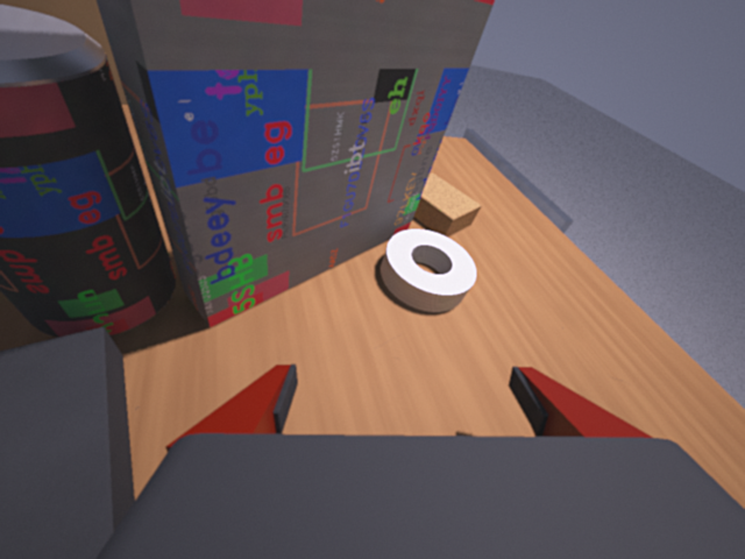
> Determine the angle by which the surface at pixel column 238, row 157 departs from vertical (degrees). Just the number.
0
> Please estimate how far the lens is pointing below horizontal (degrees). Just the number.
45
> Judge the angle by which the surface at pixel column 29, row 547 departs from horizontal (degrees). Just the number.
0
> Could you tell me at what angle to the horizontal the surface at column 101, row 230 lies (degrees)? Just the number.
90
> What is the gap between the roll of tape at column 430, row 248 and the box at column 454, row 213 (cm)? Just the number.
2.3
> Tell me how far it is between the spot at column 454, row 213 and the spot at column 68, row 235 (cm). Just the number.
24.6
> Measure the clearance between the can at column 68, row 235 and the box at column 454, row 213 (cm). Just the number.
19.7
